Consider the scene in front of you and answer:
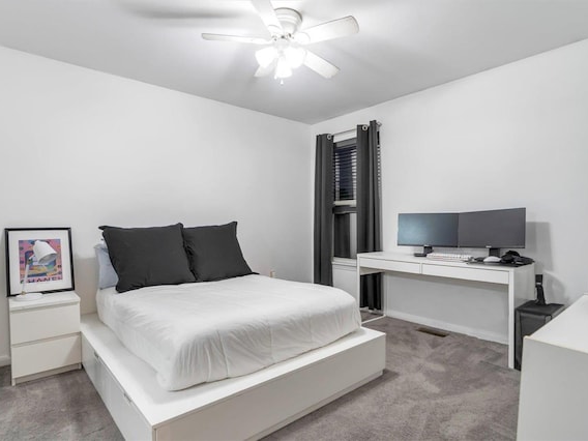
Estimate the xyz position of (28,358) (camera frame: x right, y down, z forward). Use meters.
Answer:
(-1.76, 0.92, 2.17)

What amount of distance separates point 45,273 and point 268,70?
7.59ft

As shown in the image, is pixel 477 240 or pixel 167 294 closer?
pixel 167 294

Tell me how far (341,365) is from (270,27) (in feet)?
6.88

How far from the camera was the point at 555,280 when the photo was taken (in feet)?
8.75

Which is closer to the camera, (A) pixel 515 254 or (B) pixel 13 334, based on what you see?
(B) pixel 13 334

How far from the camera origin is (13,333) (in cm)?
213

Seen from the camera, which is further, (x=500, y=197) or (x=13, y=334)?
(x=500, y=197)

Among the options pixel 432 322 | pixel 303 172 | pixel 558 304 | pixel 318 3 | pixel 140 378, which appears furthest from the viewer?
pixel 303 172

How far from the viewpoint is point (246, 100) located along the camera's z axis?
146 inches

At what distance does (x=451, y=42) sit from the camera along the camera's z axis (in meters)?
2.54

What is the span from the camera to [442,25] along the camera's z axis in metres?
2.31

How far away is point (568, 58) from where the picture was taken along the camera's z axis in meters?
2.60

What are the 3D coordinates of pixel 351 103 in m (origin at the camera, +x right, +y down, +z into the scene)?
(0.65, -1.34, 3.82)

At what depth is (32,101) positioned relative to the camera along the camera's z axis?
8.51 ft

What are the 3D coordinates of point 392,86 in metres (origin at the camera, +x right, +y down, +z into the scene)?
(0.99, -1.34, 3.37)

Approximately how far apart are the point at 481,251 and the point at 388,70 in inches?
72.6

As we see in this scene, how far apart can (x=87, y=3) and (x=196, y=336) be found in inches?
82.7

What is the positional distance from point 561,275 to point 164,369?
2904 millimetres

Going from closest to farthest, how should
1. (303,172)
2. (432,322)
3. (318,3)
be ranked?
(318,3)
(432,322)
(303,172)

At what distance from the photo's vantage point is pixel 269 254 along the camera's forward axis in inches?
164

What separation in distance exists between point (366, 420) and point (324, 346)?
440 mm

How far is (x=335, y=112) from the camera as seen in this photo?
13.6ft
